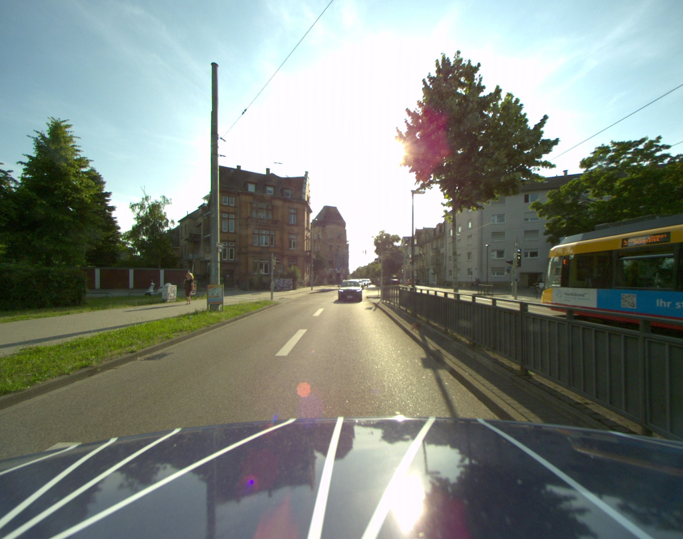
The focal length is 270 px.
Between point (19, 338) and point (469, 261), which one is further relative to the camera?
point (469, 261)

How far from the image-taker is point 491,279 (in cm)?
4454

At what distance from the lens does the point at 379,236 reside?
63.1 meters

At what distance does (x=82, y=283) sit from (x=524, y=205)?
172 ft

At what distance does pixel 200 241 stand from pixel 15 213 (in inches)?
1401

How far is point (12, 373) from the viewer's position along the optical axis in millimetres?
4423

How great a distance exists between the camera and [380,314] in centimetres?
1224

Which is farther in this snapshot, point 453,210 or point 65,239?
point 65,239

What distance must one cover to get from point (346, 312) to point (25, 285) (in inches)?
548

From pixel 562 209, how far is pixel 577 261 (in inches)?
642

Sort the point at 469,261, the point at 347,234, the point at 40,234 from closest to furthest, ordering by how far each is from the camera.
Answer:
1. the point at 40,234
2. the point at 469,261
3. the point at 347,234

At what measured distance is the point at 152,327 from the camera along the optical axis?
845 cm

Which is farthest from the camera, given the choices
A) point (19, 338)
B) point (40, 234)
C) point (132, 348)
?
point (40, 234)

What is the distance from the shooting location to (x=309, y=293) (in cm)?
2907

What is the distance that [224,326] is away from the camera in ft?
31.4

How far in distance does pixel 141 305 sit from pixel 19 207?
10355mm

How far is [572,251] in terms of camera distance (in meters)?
10.3

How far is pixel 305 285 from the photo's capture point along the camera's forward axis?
132 ft

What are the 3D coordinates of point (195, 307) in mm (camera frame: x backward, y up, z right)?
(-14467, -2035, -7841)

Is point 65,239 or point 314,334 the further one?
point 65,239

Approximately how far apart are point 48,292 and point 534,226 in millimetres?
53464

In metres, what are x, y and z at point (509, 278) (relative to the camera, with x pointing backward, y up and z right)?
(-43.60, -1.52, 26.97)

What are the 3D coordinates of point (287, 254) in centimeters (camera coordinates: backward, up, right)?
(-3937, 220, -783)
